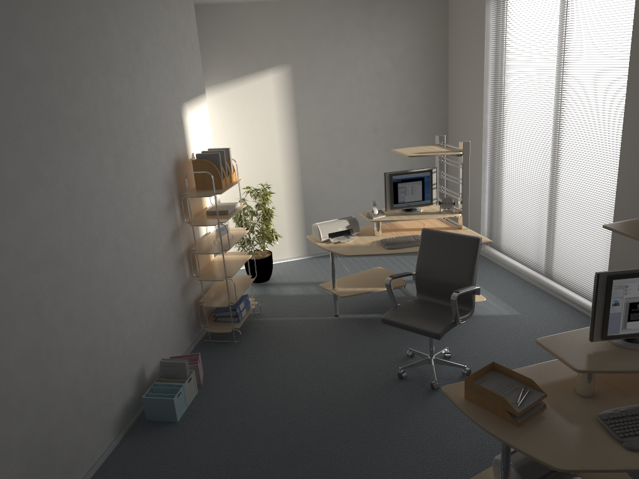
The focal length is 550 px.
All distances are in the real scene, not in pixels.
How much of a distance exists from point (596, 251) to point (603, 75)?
1.50 meters

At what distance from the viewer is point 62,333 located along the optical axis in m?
3.25

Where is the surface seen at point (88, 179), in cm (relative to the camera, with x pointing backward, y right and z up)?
(-351, -146, 38)

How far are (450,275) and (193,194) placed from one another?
2.19 m

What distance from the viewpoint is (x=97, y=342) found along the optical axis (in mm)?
3592

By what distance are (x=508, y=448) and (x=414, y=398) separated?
1458 millimetres

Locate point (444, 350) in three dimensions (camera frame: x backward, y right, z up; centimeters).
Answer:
(-445, 101, -89)

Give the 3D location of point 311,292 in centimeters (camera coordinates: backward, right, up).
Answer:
(-592, -8, -57)

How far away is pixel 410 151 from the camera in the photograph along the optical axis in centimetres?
522

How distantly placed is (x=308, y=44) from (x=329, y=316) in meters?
3.07

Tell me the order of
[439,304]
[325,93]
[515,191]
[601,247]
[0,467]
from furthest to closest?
[325,93]
[515,191]
[601,247]
[439,304]
[0,467]

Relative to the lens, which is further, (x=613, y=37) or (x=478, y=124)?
(x=478, y=124)

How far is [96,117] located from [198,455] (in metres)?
2.29

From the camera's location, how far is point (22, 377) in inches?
116

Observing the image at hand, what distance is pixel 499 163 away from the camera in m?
6.11

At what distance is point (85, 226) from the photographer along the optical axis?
347cm

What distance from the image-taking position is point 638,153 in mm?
4202

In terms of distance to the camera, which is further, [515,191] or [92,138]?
[515,191]

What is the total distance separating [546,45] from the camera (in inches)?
207

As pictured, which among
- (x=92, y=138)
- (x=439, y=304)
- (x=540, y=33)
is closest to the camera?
(x=92, y=138)

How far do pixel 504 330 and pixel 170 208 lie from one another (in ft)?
10.0

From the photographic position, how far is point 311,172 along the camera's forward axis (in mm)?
6658

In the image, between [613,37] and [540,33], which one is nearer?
[613,37]
